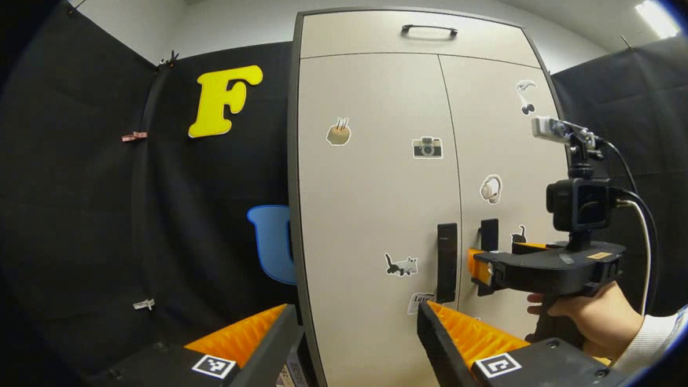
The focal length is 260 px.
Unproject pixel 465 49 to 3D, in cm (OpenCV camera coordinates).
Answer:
(24.1, -33.0, 38.3)

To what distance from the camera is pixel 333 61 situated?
39.4 cm

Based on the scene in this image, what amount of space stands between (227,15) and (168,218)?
113.9 centimetres

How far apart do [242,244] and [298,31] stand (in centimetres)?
74.2

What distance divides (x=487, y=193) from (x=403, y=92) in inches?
9.46

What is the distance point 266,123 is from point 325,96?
50.0 cm

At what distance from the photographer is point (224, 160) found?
805mm

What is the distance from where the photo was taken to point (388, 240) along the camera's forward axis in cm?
38.0

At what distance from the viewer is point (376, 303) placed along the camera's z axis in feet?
1.25

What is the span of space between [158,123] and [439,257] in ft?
3.49

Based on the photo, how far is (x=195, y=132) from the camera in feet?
2.60

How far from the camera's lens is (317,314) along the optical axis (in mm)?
385

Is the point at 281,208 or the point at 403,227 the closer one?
the point at 403,227

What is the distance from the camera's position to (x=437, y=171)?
377mm

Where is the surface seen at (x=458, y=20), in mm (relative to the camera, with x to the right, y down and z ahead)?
(247, -438, 387)

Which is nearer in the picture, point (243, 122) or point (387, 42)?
point (387, 42)

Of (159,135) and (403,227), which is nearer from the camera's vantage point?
(403,227)

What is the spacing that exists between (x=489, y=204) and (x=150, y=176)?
3.457 feet

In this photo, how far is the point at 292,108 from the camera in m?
0.39

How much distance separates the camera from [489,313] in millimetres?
355

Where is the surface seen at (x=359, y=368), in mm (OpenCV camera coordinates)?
(25, 389, 380)
